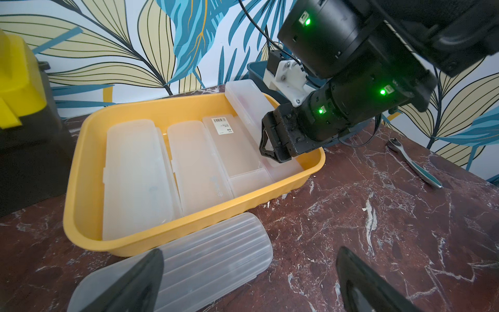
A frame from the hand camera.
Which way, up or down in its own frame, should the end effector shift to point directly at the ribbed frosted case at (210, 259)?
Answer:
down
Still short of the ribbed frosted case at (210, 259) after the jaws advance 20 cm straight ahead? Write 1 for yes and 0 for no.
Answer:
0
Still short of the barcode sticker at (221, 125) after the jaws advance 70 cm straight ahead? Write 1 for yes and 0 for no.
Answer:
0
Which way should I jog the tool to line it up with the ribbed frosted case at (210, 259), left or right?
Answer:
left
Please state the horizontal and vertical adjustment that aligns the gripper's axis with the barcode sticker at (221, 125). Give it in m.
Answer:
left: 0.059 m and down: 0.029 m
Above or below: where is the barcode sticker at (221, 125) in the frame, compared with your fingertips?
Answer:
above
